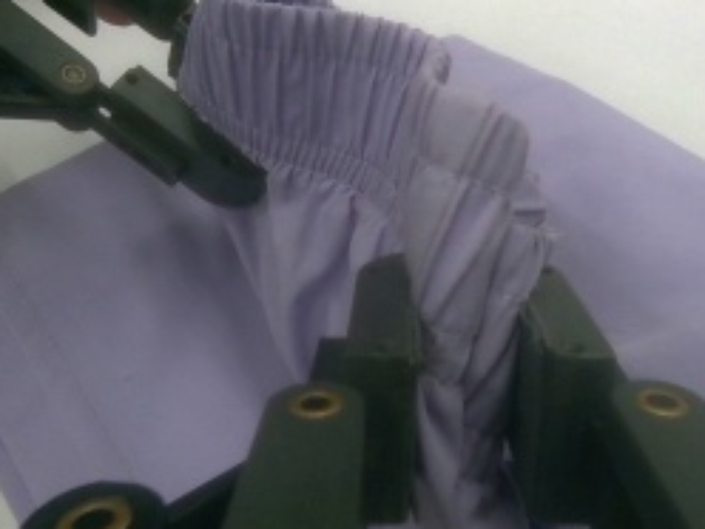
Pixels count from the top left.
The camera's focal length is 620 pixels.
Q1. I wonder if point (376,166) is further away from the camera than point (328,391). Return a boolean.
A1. true

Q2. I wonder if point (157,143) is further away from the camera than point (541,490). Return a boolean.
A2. true

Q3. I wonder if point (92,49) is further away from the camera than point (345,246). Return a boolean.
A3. true

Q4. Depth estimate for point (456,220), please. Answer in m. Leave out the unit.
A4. 0.090

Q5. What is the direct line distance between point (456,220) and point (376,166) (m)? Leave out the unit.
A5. 0.034

